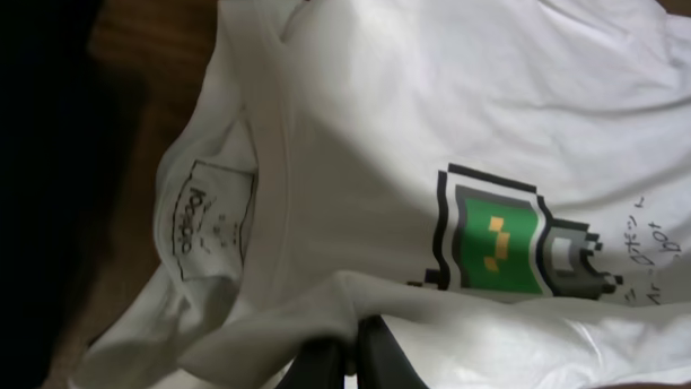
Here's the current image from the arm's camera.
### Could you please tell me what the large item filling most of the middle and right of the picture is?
It is a white T-shirt with a printed design.

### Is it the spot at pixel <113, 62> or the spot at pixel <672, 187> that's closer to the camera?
The spot at pixel <113, 62>.

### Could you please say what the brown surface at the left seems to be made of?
It seems to be made of wood.

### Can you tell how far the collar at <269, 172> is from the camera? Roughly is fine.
Around 0.18 m.

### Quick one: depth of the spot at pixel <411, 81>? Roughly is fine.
Around 0.22 m.

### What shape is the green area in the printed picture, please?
Roughly rectangular

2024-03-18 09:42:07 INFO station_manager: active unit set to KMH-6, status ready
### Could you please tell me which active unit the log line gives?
KMH-6

